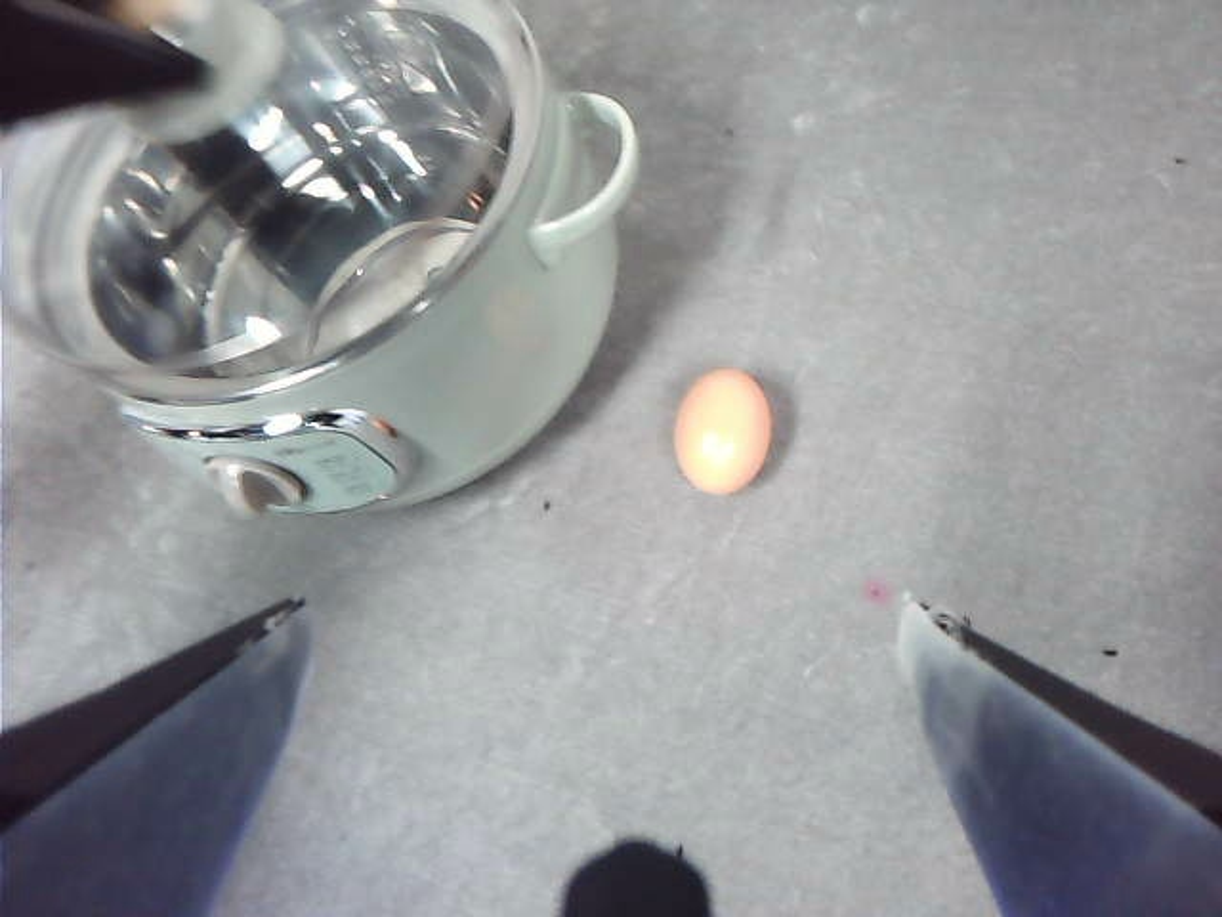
Input: To move the view from the egg at column 722, row 421 over to the lid, should the camera pan left or right?
[a] left [b] right
Output: a
Input: If you subtract the horizontal image position of the egg at column 722, row 421 from that of the lid, measured from the left edge, is the result positive?
[a] no [b] yes
Output: a
Input: Compared with the knob, does the lid have more room between it and the photo's top edge?
[a] no [b] yes
Output: a
